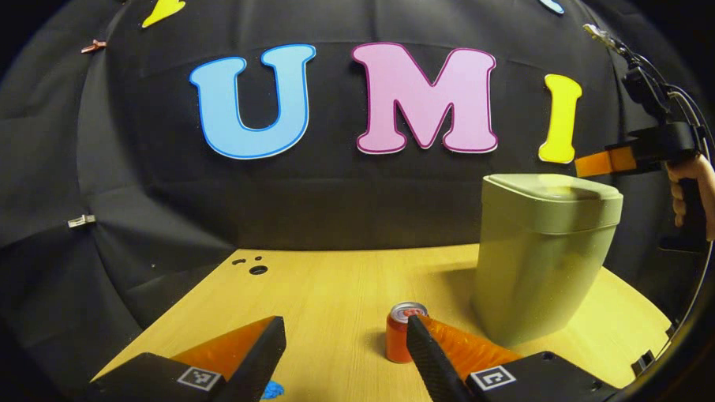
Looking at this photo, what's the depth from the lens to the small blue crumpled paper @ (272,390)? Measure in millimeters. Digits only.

252

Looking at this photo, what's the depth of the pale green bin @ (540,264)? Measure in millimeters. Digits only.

249

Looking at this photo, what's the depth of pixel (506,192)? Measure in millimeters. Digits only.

312

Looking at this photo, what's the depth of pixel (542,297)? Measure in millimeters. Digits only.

258

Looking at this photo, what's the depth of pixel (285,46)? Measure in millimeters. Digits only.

482

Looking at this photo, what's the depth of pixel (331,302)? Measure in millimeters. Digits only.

497

